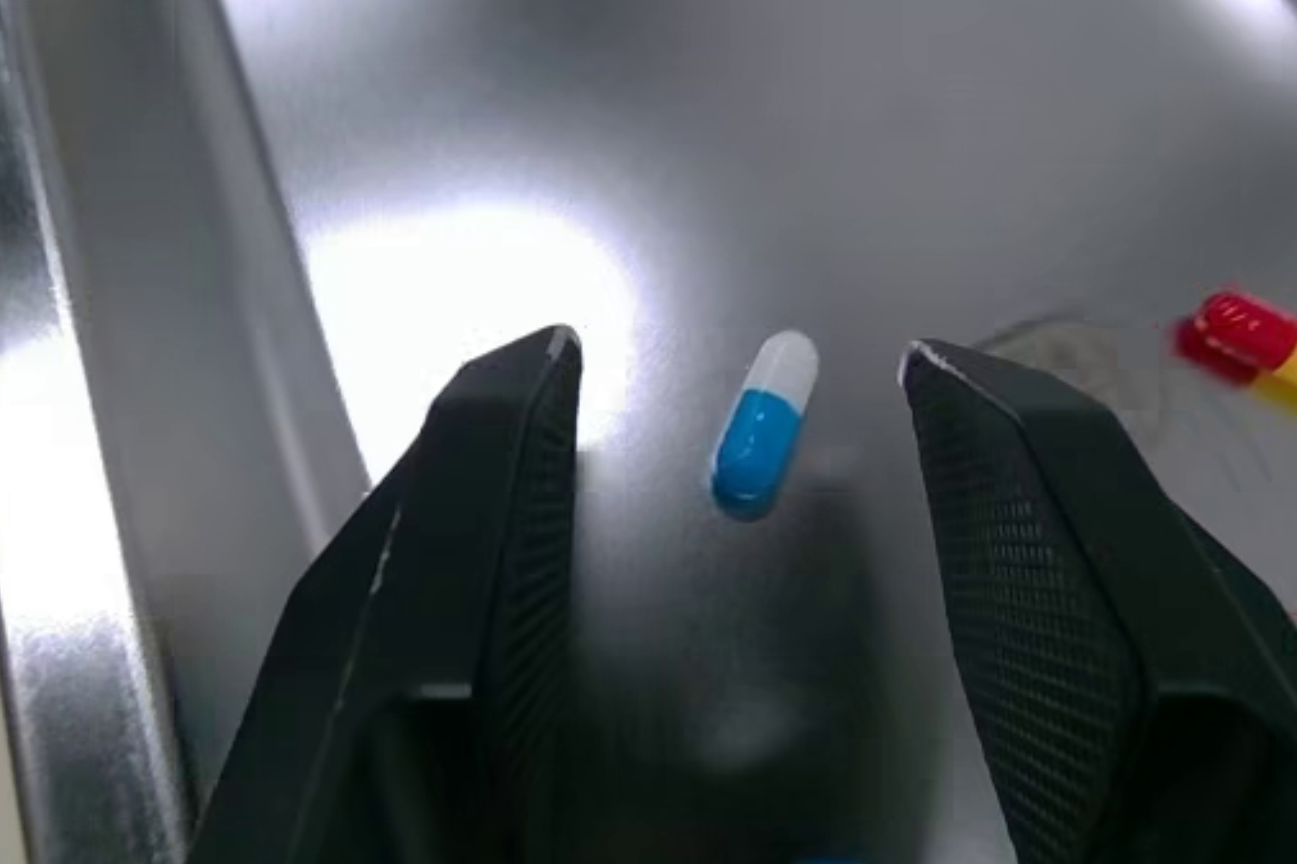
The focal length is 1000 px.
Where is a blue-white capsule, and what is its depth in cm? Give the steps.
Location: (754, 452)
Endpoints: (733, 515), (793, 332)
Size in pixels = √((793 − 733)² + (515 − 332)²) = 193 px
True size ≈ 2.4 cm
Distance = focal length × true size ÷ size in pixels = 1000 × 2.4 ÷ 193 = 12.4 cm
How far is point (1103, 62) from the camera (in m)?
0.156
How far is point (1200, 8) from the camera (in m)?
0.163
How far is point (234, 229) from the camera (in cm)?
12.5
